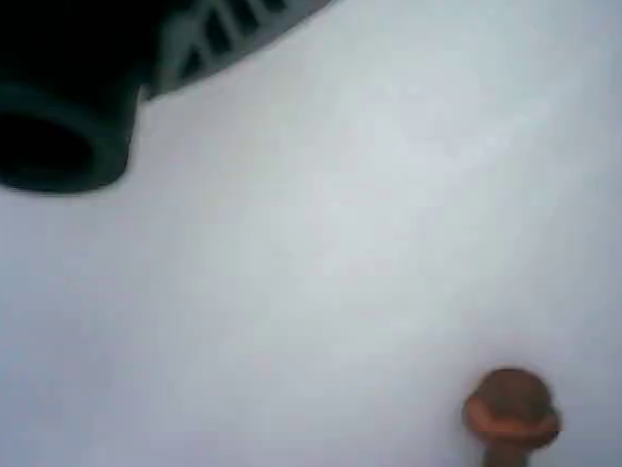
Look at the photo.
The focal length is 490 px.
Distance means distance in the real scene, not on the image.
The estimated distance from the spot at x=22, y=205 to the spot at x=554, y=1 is 5.2 inches.
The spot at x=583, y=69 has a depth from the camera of 4.4 inches.
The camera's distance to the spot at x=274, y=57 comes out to 4.2 inches.
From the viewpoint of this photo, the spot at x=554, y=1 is 4.1 inches away.
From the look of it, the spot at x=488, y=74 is 4.4 inches from the camera.
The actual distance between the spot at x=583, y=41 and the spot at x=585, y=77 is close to 0.3 inches.
